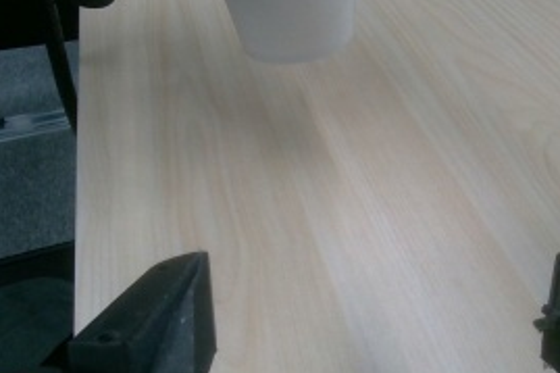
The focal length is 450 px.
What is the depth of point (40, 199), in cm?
101.6
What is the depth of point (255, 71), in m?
0.294
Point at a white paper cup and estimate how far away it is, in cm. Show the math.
Pixel: (292, 28)
Endpoints: (238, 29), (352, 29)
Size in pixels = 352 - 238 = 114 px
True size: about 5.2 cm
Distance from the camera = focal length * true size / size in pixels = 450 * 5.2 / 114 = 20.5 cm
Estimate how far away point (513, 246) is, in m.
0.212
